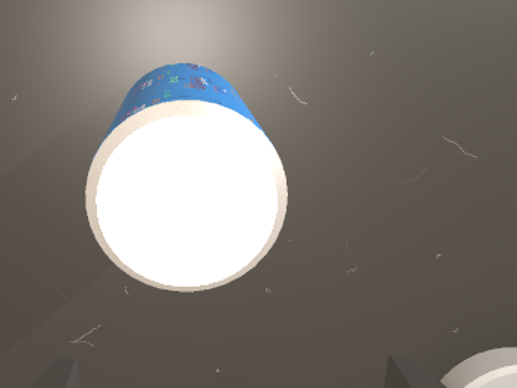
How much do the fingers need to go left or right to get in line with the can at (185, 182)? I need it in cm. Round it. left: 1
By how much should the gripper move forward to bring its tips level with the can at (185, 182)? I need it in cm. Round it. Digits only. 7
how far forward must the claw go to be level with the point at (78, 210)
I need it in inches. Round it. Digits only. 7
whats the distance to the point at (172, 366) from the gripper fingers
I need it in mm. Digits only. 230
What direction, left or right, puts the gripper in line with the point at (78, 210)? left
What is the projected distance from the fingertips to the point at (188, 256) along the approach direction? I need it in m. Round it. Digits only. 0.07
